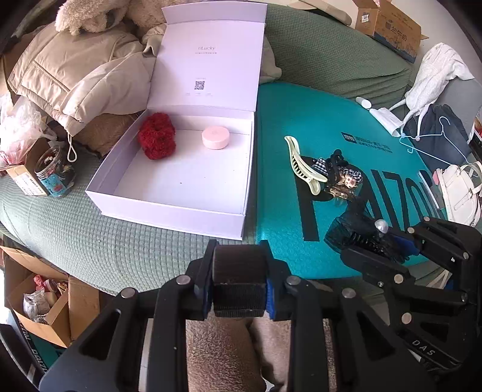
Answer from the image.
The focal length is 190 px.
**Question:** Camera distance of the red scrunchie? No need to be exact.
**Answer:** 28 cm

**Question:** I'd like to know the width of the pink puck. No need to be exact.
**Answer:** 5 cm

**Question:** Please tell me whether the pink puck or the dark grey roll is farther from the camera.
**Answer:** The pink puck

